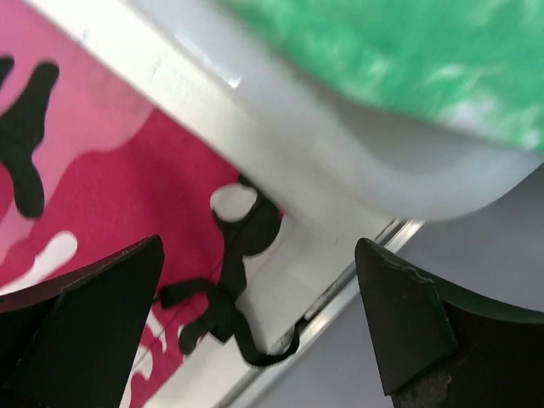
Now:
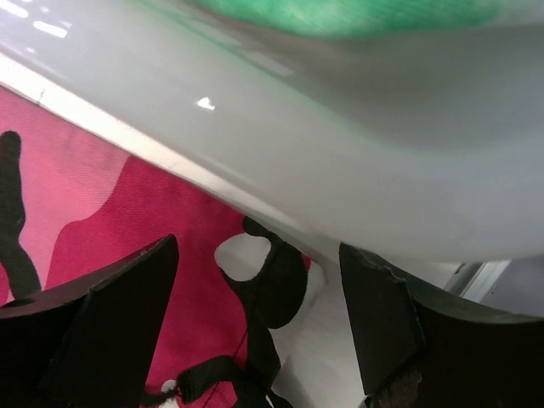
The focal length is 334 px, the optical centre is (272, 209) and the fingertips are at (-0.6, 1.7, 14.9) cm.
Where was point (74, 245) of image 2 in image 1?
[87, 169]
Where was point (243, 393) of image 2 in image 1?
[215, 302]
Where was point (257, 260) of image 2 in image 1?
[244, 207]
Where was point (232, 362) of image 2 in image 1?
[207, 282]
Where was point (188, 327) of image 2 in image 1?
[176, 250]
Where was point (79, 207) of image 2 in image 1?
[100, 139]
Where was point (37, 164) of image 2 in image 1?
[70, 95]
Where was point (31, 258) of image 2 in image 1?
[39, 173]
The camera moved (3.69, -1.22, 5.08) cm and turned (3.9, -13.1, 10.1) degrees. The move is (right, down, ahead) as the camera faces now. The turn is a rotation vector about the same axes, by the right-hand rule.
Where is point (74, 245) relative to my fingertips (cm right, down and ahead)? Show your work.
In image 1: (87, 169)
Lens distortion: small
With the camera's turn undone = (87, 169) rotated by (-3.9, 13.1, -10.1) degrees = (175, 218)
Disparity in x = 175 - 74 = 101 px
Pixels from centre = 175 - 272 = -97 px
Depth = (focal length * move right - pixels from centre * move ahead) / disparity = (334 * 3.69 - (-97) * 5.08) / 101 = (1232.46 - (-492.76)) / 101 = 1725.22 / 101 = 17.1 cm
Right of the camera = (x - centre x) * depth / focal length = (74 - 272) * 17.1 / 334 = -10.1 cm
Down from the camera = (y - centre y) * depth / focal length = (245 - 209) * 17.1 / 334 = 1.8 cm
From the fingertips = (right, down, depth) - fingertips = (-10.1, 1.8, 17.1) - (-0.6, 1.7, 14.9) = (-9.5, 0.1, 2.2) cm
Would the fingertips close on that exact spot? no
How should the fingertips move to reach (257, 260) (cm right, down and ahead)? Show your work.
In image 1: (244, 207)
Lens distortion: small
With the camera's turn undone = (244, 207) rotated by (-3.9, 13.1, -10.1) degrees = (323, 228)
Disparity in x = 323 - 257 = 66 px
Pixels from centre = 323 - 272 = 51 px
Depth = (focal length * move right - pixels from centre * move ahead) / disparity = (334 * 3.69 - 51 * 5.08) / 66 = (1232.46 - 259.08) / 66 = 973.38 / 66 = 14.7 cm
Right of the camera = (x - centre x) * depth / focal length = (257 - 272) * 14.7 / 334 = -0.7 cm
Down from the camera = (y - centre y) * depth / focal length = (260 - 209) * 14.7 / 334 = 2.2 cm
From the fingertips = (right, down, depth) - fingertips = (-0.7, 2.2, 14.7) - (-0.6, 1.7, 14.9) = (-0.1, 0.5, -0.2) cm
Would the fingertips close on that exact spot? yes
